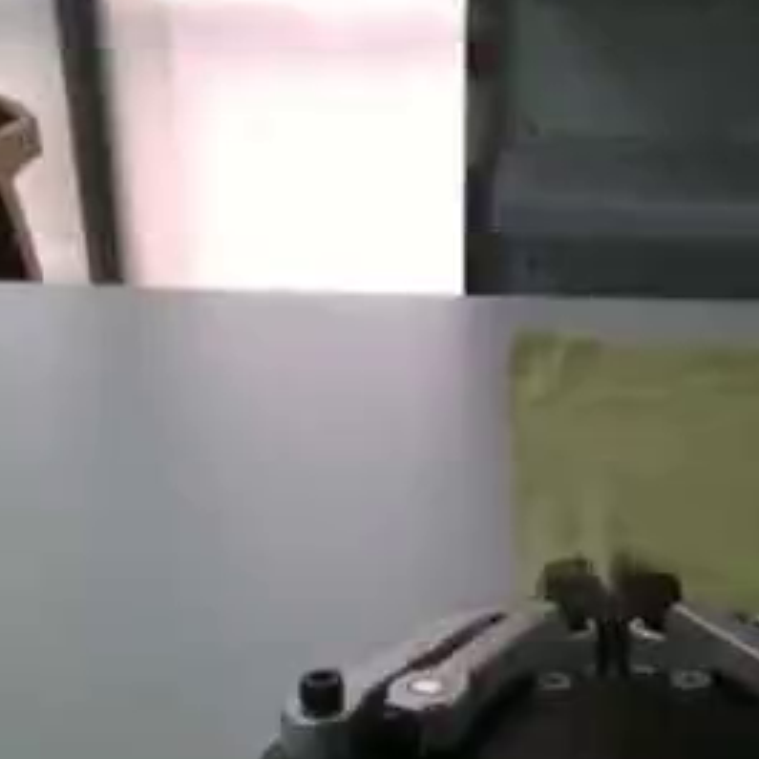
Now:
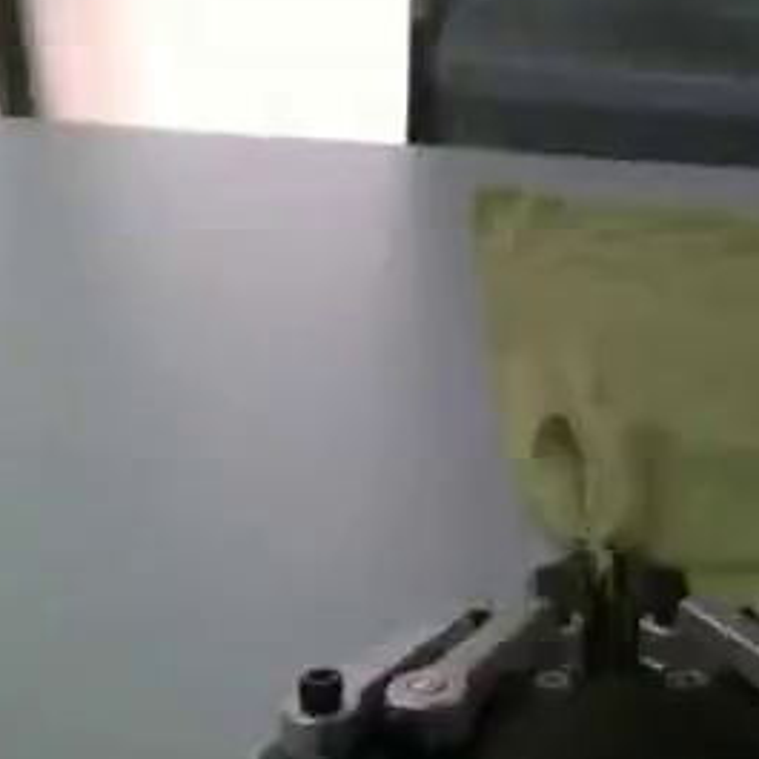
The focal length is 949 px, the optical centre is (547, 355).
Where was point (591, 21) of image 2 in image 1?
[642, 159]
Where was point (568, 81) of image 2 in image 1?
[620, 218]
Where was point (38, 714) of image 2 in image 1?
out of view
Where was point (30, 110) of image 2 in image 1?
[117, 264]
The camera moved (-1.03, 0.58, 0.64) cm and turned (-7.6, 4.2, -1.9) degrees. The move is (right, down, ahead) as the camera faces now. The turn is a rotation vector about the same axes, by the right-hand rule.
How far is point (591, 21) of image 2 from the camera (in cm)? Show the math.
Same point in image 1: (642, 159)
Lens distortion: small
Without the rotation = (642, 159) rotated by (7.6, -4.2, 1.9) degrees = (583, 27)
Shift in x = 583 − 591 = -8 px, too small to triangulate
Estimated depth ≈ 116.9 cm
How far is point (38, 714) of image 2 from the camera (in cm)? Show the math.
Same point in image 1: out of view, so can't triangulate
Estimated depth ≈ 17.9 cm
